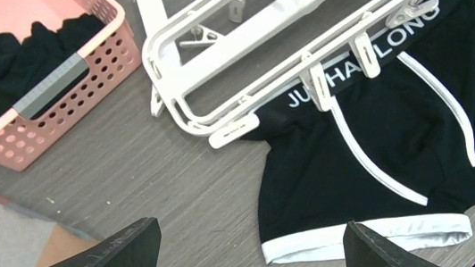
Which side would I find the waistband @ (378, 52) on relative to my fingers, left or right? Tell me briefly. Right, no doubt.
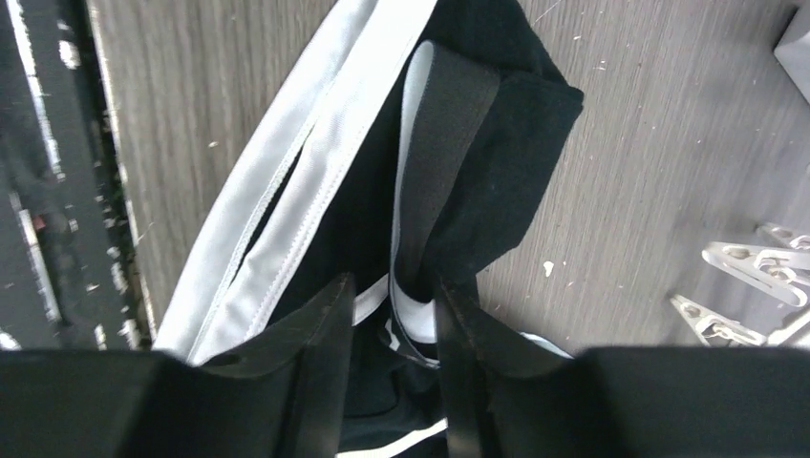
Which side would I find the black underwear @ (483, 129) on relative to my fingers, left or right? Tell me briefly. Right, no doubt.
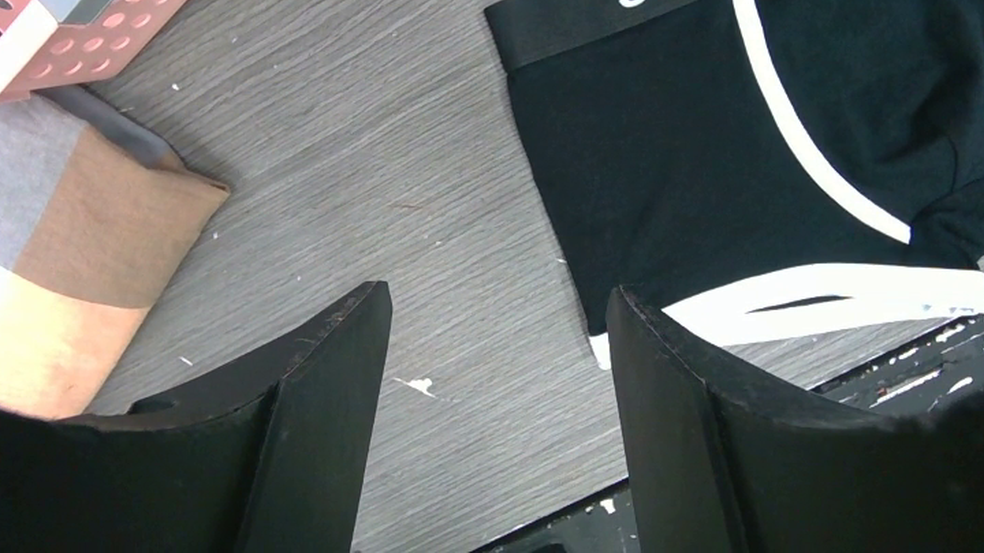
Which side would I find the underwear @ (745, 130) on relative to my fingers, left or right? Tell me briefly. Right, no doubt.
